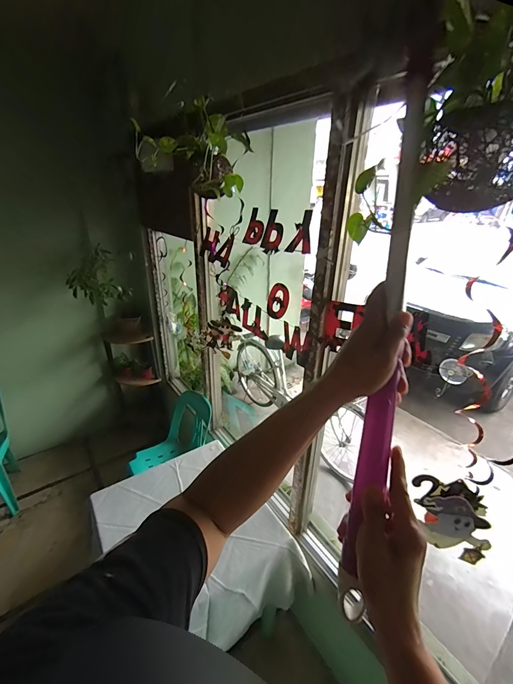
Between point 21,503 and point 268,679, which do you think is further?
point 21,503

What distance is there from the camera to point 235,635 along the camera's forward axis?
1155 millimetres

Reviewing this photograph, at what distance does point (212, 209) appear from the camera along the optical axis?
1.30 metres

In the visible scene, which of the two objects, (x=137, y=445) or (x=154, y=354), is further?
(x=137, y=445)

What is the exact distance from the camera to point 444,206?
0.41m

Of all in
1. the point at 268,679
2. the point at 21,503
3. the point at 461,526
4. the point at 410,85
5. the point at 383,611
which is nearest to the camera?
the point at 383,611

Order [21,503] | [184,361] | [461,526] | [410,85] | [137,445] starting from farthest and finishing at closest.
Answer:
1. [184,361]
2. [137,445]
3. [21,503]
4. [461,526]
5. [410,85]

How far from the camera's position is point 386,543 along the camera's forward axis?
285 millimetres

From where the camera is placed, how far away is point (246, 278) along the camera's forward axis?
9.288 feet

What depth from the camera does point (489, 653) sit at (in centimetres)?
142.6

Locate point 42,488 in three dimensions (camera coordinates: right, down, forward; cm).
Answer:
(-147.7, 101.7, 214.6)

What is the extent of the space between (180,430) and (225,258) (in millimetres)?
1198

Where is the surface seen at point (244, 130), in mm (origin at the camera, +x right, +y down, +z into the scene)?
(-39, -685, 1004)

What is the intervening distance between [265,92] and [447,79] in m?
0.81

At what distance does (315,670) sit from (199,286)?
5.557 feet

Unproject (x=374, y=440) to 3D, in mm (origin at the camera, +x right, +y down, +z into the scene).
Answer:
(122, 102, 322)

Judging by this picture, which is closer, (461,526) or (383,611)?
(383,611)

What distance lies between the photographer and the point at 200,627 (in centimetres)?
101.2

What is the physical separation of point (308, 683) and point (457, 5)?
1933 mm

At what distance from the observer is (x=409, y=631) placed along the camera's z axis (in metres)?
0.26

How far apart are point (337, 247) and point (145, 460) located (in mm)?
1654

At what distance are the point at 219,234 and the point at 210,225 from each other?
0.10 meters

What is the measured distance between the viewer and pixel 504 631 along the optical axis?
1.50m
